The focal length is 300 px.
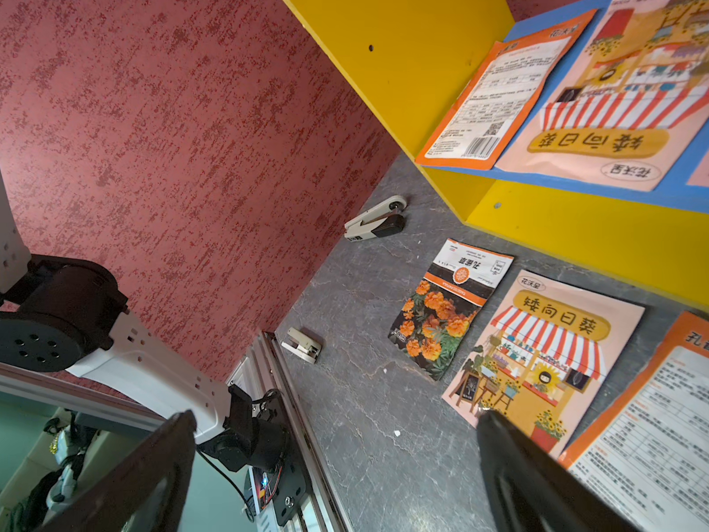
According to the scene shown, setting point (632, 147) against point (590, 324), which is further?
point (590, 324)

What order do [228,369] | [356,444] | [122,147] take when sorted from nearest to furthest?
[356,444]
[122,147]
[228,369]

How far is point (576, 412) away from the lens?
0.930ft

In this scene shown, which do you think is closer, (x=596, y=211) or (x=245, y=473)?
(x=596, y=211)

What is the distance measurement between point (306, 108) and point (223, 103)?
0.581 ft

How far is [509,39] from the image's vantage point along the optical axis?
378 mm

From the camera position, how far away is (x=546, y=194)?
1.303 feet

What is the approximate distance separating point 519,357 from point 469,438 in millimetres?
97

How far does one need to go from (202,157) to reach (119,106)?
0.155 meters

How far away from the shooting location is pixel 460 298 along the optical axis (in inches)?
16.45

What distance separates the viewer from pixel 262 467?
1.536ft

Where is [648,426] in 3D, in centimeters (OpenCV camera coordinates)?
(22.5, 11.6, 25.3)

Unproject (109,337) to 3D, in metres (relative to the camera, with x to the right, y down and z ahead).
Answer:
(-0.250, 0.068, 0.282)

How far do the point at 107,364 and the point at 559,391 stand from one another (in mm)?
443

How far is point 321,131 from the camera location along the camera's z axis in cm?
69.0

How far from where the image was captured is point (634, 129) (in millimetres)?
220

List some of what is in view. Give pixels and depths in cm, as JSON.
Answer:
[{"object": "small punch", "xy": [302, 345], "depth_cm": 56.2}]

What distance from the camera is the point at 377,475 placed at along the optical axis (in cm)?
37.8
